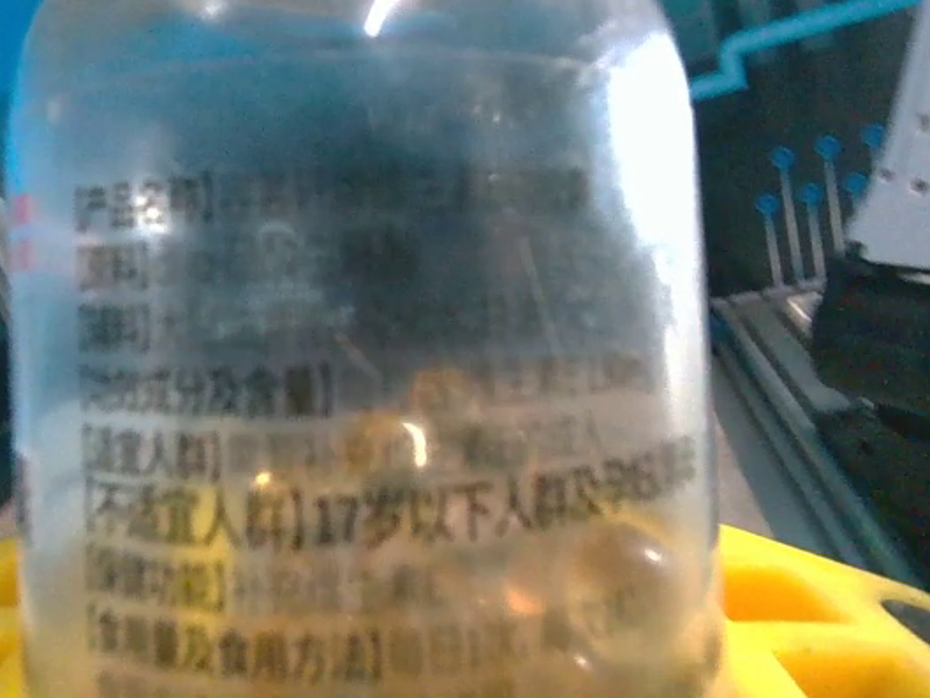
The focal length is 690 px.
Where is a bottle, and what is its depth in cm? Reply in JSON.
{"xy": [360, 371], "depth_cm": 4.6}
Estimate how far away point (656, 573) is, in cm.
5.0
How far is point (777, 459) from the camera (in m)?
0.46
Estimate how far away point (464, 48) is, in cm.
5.0
